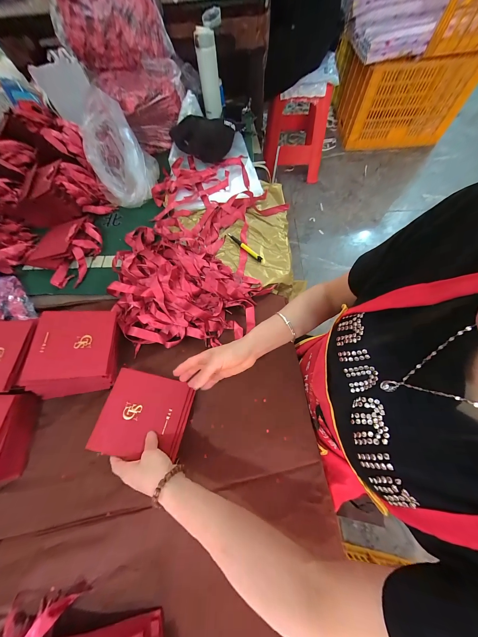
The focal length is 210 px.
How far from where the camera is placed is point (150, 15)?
577 millimetres

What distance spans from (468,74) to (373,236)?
115.3 centimetres

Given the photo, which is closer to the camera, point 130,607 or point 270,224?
point 130,607

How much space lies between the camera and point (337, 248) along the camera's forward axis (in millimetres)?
1214

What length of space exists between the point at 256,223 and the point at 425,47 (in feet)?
6.064

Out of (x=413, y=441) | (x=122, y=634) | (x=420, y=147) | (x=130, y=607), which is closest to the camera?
(x=413, y=441)

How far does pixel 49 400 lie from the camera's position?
0.422 metres

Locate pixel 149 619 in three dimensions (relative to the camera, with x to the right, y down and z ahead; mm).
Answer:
(-124, 420, 291)

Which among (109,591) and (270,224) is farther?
(270,224)

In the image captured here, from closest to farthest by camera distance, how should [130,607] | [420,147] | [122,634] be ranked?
[122,634]
[130,607]
[420,147]

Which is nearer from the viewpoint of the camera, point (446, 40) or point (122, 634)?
point (122, 634)

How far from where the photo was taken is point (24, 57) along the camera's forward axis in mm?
771

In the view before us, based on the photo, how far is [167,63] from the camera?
1.940ft

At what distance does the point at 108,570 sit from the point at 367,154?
95.83 inches

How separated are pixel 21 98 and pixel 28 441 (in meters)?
1.831

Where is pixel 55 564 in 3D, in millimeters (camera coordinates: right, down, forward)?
(-288, 388, 328)

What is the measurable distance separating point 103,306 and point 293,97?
146.2 cm

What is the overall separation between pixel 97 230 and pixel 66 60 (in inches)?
30.22

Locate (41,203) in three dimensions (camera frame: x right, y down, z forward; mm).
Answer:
(-545, -316, 576)

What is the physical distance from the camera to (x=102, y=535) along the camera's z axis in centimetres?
33.9

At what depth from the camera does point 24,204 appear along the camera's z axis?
570 mm

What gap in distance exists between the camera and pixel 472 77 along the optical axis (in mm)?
1277

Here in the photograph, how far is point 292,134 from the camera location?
1.701 meters
